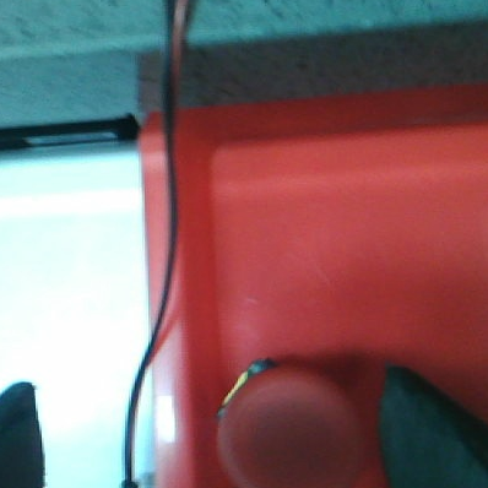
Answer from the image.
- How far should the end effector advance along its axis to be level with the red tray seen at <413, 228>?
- 13.0 cm
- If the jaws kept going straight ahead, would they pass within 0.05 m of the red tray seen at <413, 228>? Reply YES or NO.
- NO
